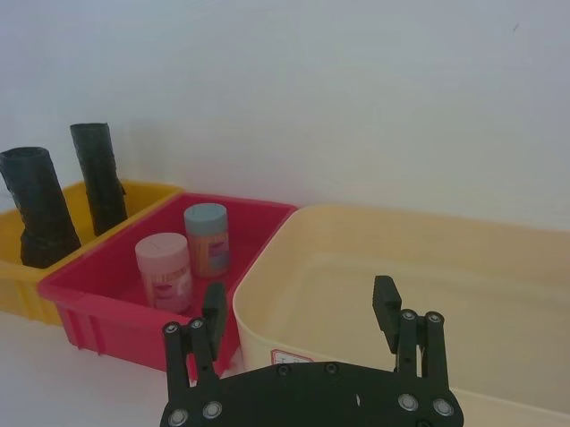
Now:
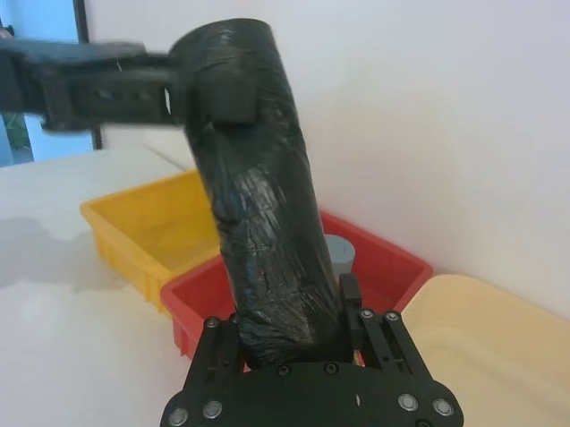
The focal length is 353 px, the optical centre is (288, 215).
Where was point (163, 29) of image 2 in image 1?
out of view
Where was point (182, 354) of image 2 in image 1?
[80, 347]
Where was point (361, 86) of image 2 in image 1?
[190, 72]
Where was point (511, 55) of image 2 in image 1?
[291, 18]
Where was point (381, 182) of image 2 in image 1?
[234, 150]
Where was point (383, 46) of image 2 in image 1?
[197, 33]
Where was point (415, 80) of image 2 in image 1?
[231, 55]
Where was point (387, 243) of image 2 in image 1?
[255, 200]
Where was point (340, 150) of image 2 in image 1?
[191, 134]
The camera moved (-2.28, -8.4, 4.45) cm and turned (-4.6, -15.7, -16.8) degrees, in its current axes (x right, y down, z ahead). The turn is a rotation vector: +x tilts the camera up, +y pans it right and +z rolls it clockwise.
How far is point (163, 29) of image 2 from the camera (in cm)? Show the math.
In image 1: out of view, so can't triangulate
Depth ~ 58.7 cm
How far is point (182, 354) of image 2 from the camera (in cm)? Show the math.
In image 1: (80, 347)
Lens distortion: small
With the camera's turn undone = (80, 347) rotated by (4.6, 15.7, 16.8) degrees = (176, 259)
Disparity in y = 259 - 354 = -95 px
Pixels from centre = 259 - 215 = 44 px
Depth = (focal length * move down - pixels from centre * move ahead) / disparity = (353 * (-8.4) - 44 * 4.45) / (-95) = (-2965.2 - 195.8) / (-95) = -3161 / (-95) = 33.3 cm
